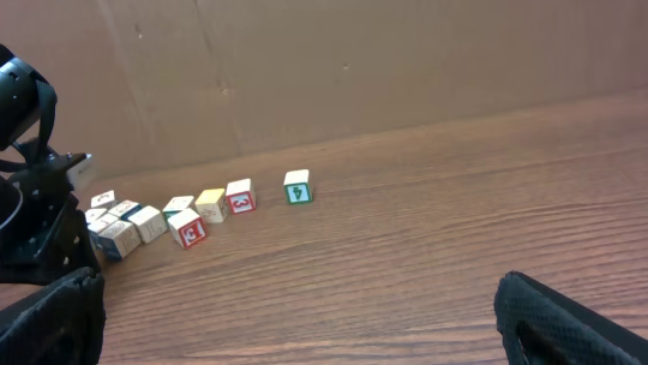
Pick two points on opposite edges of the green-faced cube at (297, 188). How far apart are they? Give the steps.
Real size ≈ 4.1 cm
Edges: (295, 170), (300, 204)
Apparent size = √((300 − 295)² + (204 − 170)²) = 34 px
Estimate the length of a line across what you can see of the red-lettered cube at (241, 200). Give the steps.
Real size ≈ 3.7 cm
Edges: (237, 182), (244, 211)
Apparent size = √((244 − 237)² + (211 − 182)²) = 30 px
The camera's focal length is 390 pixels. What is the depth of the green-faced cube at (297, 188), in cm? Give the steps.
Depth = focal length × real size ÷ apparent size = 390 × 4.1 ÷ 34 = 47.0 cm
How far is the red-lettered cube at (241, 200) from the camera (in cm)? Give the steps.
Depth = focal length × real size ÷ apparent size = 390 × 3.7 ÷ 30 = 48.1 cm
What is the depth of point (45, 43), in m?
0.586
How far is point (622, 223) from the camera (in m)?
0.345
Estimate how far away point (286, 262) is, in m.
0.390
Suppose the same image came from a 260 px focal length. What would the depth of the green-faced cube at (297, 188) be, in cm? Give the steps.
Depth = focal length × real size ÷ apparent size = 260 × 4.1 ÷ 34 = 31.4 cm
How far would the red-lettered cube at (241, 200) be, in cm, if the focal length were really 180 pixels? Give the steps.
Depth = focal length × real size ÷ apparent size = 180 × 3.7 ÷ 30 = 22.2 cm
